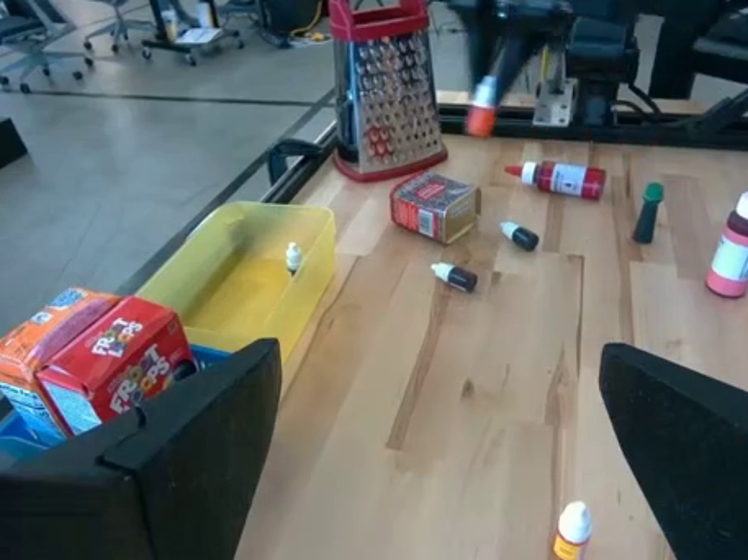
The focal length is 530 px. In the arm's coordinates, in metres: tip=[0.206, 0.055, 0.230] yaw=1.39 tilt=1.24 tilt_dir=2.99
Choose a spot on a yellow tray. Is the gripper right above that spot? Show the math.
Yellow tray: pixel (223, 282)
Where the gripper would land: below the picture
Offset right in the picture ≈ -0.189 m
Offset up in the picture ≈ 0.301 m
Picture right, in the arm's axes = (cos(yaw), sin(yaw)) = (cos(1.39), sin(1.39)) = (0.180, 0.984)
Picture up, in the arm's axes = (-sin(yaw), cos(yaw)) = (-0.984, 0.180)
Move = offset right * picture right + offset up * picture up = -0.189 * (0.180, 0.984) + 0.301 * (-0.984, 0.180) = (-0.330, -0.132) m
Goal = tip + move = (0.206, 0.055) + (-0.330, -0.132) = (-0.124, -0.077) m
Length of the move = sqrt((-0.330)^2 + (-0.132)^2) = 0.355 m
Lined up (within 0.02 m)? 0.355 >= 0.02, so no
